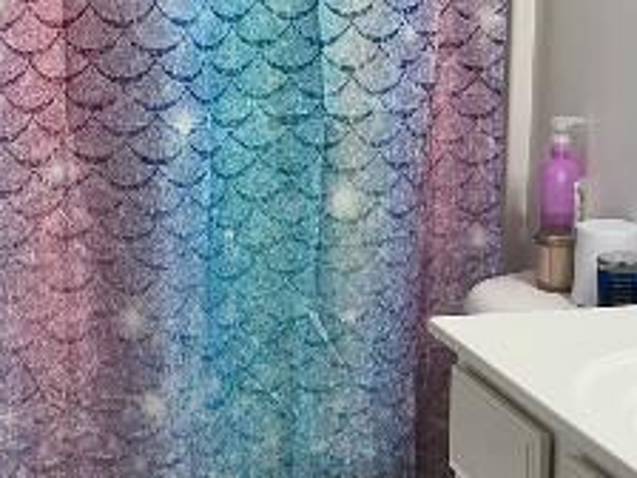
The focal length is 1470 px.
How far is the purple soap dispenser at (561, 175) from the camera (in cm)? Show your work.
Edge pixels: (568, 117), (555, 234)
Physical size ≈ 18.6 cm
Apparent size = √((568 - 555)² + (234 - 117)²) = 118 px
Distance = focal length · physical size / apparent size = 1470 · 18.6 / 118 = 231.7 cm
